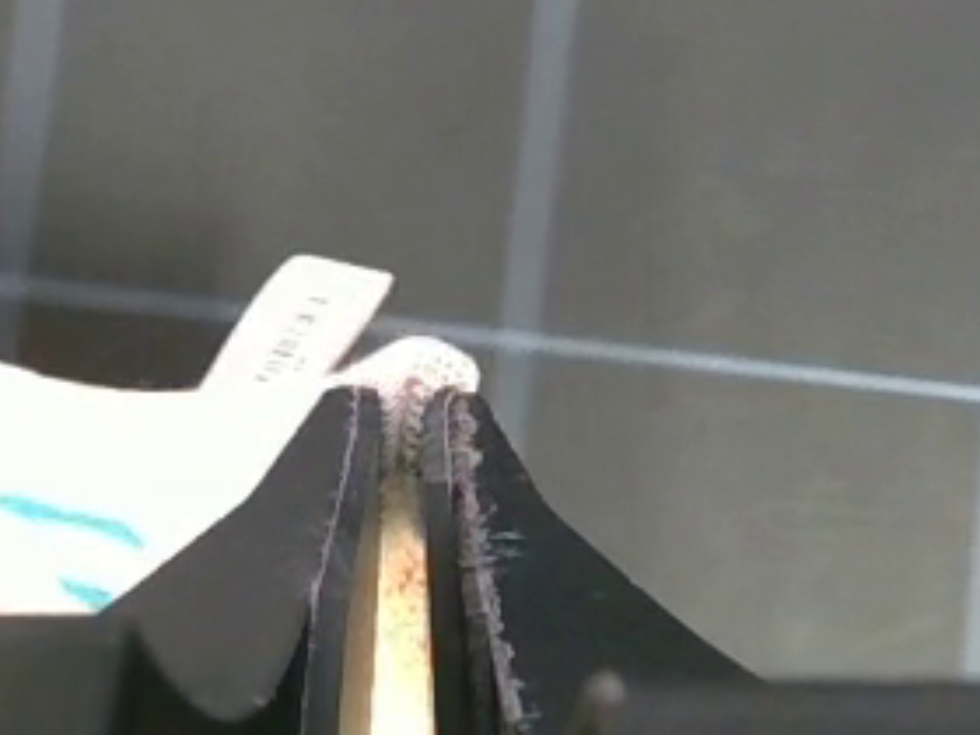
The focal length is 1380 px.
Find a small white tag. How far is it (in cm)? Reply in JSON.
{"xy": [316, 302], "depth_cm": 28.6}
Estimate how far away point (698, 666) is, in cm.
7.8
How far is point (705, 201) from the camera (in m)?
0.291
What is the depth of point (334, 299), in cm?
28.7
